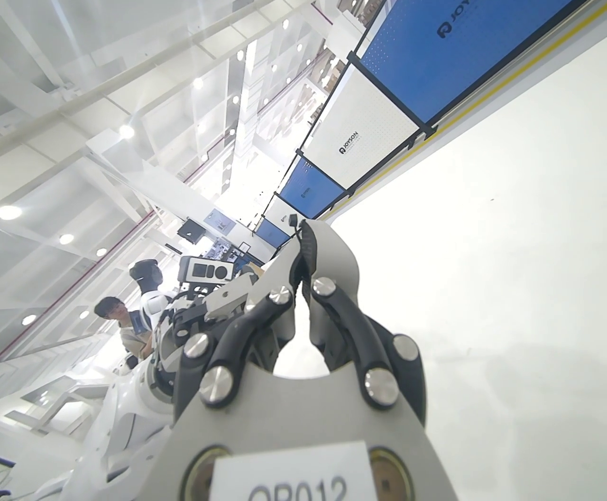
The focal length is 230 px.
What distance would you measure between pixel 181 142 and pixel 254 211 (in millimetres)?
2322

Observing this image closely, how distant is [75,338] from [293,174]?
6463 millimetres

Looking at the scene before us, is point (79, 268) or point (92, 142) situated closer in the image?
point (92, 142)

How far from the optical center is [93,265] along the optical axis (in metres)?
4.802

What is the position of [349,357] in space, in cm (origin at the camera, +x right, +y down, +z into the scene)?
(1.4, 4.0, 7.1)

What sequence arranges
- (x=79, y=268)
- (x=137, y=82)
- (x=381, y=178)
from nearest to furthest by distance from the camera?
(x=381, y=178)
(x=137, y=82)
(x=79, y=268)

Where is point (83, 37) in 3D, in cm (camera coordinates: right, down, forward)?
(-341.8, -304.3, 315.2)

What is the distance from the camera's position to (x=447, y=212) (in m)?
0.308

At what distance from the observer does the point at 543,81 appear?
0.975 feet

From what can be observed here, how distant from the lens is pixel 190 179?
5.435 metres

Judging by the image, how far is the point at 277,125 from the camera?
6220 millimetres

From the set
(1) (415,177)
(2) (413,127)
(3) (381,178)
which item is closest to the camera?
(1) (415,177)

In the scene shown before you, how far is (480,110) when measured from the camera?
1.619m

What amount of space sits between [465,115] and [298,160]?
2121mm

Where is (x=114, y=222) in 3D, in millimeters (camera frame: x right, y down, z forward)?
(-4409, -359, 4793)

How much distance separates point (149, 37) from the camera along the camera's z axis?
3.818m

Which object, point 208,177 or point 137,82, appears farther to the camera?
point 208,177

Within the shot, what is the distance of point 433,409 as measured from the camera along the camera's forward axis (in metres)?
0.174

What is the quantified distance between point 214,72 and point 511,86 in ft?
18.126

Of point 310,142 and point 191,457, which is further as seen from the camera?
point 310,142

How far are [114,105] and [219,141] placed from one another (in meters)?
2.471

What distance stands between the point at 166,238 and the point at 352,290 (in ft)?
20.764

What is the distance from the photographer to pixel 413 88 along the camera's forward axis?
76.35 inches
